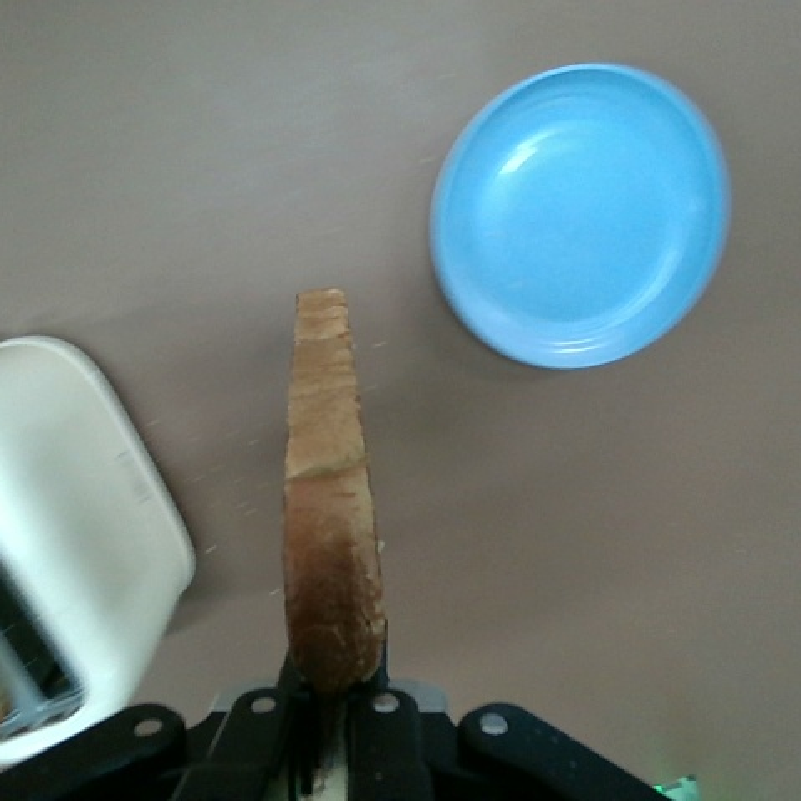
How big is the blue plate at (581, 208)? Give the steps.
True span ≈ 19.8 cm
Edge pixels: (579, 66), (579, 367)
Span in the image = 367 − 66 = 301 px
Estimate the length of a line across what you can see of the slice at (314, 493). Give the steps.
True span ≈ 1.6 cm
Edge pixels: (285, 497), (368, 488)
Span in the image = √((368 − 285)² + (497 − 488)²) = 83 px
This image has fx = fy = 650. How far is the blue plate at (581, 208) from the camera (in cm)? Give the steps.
Depth = focal length × true span / span in the image = 650 × 19.8 / 301 = 42.8 cm
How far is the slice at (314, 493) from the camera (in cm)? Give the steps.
Depth = focal length × true span / span in the image = 650 × 1.6 / 83 = 12.5 cm
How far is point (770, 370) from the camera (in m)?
0.498
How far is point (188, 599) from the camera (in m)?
0.532
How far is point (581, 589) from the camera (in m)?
0.549
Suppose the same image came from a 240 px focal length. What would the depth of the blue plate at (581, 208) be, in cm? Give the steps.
Depth = focal length × true span / span in the image = 240 × 19.8 / 301 = 15.8 cm
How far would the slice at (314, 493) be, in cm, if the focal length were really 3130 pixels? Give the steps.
Depth = focal length × true span / span in the image = 3130 × 1.6 / 83 = 60.3 cm
